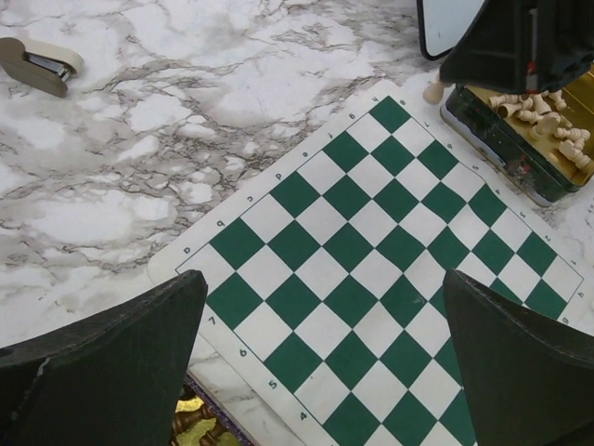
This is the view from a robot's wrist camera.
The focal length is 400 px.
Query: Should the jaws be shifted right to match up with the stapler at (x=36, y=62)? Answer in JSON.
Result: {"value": false}
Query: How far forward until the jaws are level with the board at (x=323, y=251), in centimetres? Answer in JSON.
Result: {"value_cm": 14.8}
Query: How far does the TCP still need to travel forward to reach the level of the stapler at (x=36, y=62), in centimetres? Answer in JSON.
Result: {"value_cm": 27.2}
